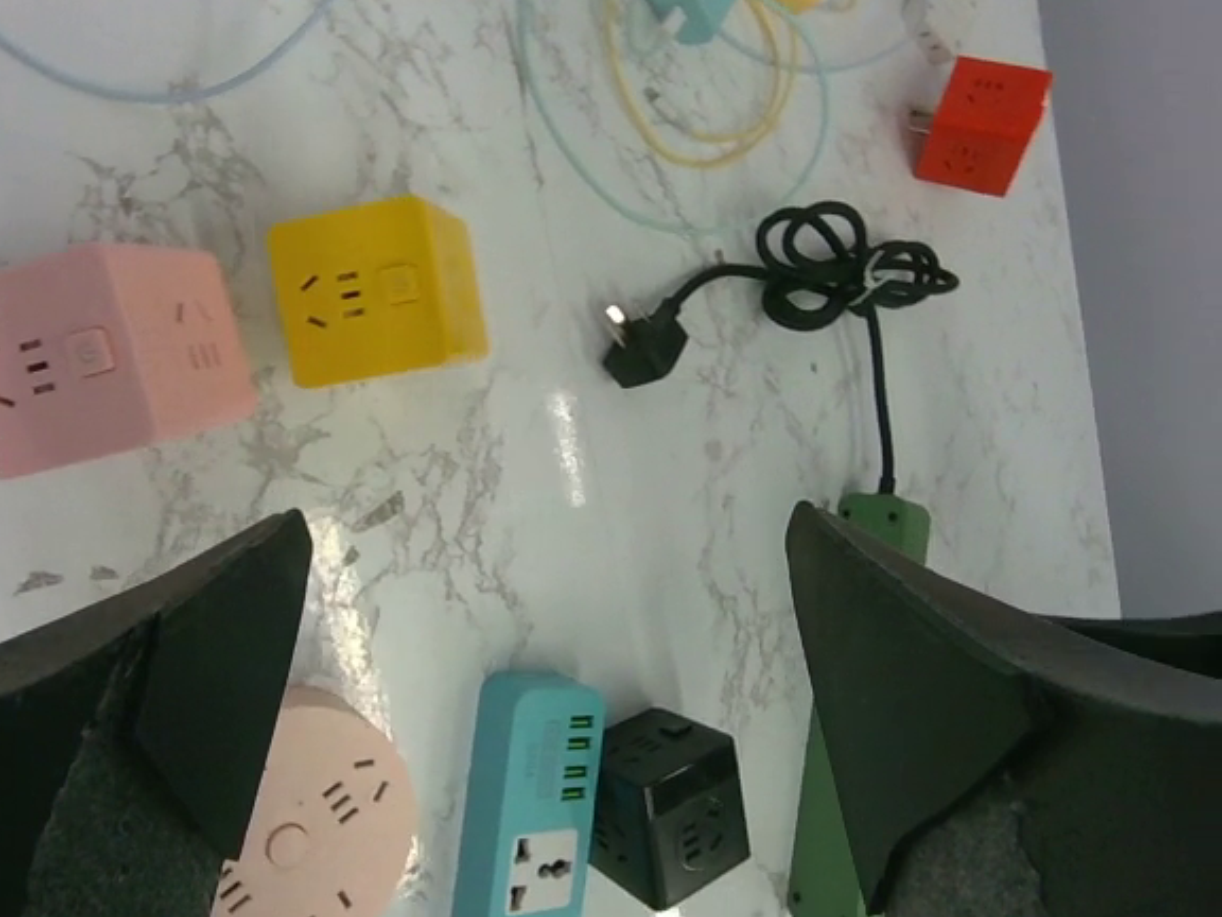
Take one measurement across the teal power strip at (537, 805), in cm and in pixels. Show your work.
Real size ≈ 5.6 cm
Edge pixels: (468, 797), (592, 812)
Size in the image = √((592 - 468)² + (812 - 797)²) = 125 px
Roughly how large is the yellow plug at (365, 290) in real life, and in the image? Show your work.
Real size ≈ 7.1 cm
Edge pixels: (278, 306), (474, 271)
Size in the image = √((474 - 278)² + (306 - 271)²) = 199 px
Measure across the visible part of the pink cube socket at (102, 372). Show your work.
Real size ≈ 5.7 cm
Edge pixels: (66, 251), (125, 448)
Size in the image = √((125 - 66)² + (448 - 251)²) = 206 px
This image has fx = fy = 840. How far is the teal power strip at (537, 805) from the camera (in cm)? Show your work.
Distance = focal length × real size / size in the image = 840 × 5.6 / 125 = 37.6 cm
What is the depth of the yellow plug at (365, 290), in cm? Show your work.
Distance = focal length × real size / size in the image = 840 × 7.1 / 199 = 30.0 cm
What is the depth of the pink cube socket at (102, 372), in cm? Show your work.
Distance = focal length × real size / size in the image = 840 × 5.7 / 206 = 23.2 cm
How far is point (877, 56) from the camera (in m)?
0.549
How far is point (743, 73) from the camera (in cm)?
47.9
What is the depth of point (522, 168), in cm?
39.8
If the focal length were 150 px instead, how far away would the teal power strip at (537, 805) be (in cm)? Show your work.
Distance = focal length × real size / size in the image = 150 × 5.6 / 125 = 6.7 cm
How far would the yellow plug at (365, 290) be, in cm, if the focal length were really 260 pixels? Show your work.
Distance = focal length × real size / size in the image = 260 × 7.1 / 199 = 9.3 cm
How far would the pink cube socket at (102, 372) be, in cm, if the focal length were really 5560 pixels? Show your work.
Distance = focal length × real size / size in the image = 5560 × 5.7 / 206 = 153.8 cm
